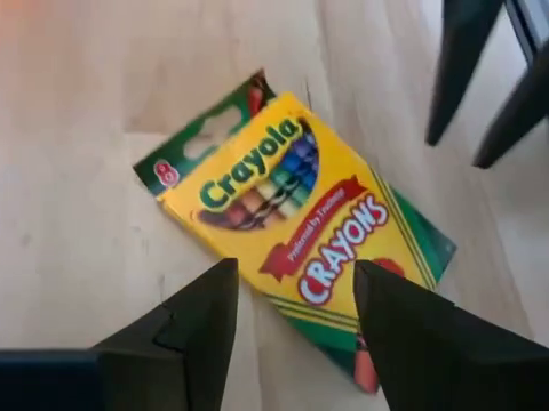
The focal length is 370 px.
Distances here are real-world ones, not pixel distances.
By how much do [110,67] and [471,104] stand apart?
182mm

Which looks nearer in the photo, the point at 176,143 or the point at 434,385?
the point at 434,385

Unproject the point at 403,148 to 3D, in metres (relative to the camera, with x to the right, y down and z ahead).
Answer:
(0.061, -0.027, 0.177)

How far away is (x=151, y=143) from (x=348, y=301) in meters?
0.09

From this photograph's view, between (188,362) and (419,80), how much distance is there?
7.39 inches

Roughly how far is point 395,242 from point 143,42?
0.13m

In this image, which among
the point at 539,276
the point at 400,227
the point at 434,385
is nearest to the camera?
the point at 434,385

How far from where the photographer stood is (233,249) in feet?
0.42

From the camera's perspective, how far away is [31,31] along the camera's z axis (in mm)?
137

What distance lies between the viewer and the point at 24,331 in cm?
10.6

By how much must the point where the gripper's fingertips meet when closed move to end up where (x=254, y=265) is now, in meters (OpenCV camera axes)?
(-0.014, 0.001, 0.020)

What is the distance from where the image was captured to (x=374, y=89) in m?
0.18

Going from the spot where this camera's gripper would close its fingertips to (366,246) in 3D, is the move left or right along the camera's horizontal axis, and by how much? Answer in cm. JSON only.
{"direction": "right", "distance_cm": 2.9}

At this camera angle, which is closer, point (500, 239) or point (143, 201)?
point (143, 201)

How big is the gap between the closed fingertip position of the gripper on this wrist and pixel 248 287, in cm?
2.9

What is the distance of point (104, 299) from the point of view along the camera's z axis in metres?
0.12

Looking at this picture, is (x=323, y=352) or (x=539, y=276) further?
(x=539, y=276)

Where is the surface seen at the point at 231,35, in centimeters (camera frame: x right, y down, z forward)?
(-2.0, -7.7, 16.7)

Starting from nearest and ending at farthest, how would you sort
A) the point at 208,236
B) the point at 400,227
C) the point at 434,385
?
the point at 434,385 → the point at 208,236 → the point at 400,227

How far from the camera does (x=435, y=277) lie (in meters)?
0.15

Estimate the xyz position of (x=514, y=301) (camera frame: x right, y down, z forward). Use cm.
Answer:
(10.7, 4.3, 16.8)

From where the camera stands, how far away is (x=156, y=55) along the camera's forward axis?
15.1cm

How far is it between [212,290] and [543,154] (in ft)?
0.69

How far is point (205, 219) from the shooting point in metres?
0.13

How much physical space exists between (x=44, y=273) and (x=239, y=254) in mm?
62

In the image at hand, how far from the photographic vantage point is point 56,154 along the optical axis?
12.6 cm

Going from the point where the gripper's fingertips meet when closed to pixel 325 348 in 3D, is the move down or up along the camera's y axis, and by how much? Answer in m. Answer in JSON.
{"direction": "down", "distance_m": 0.029}
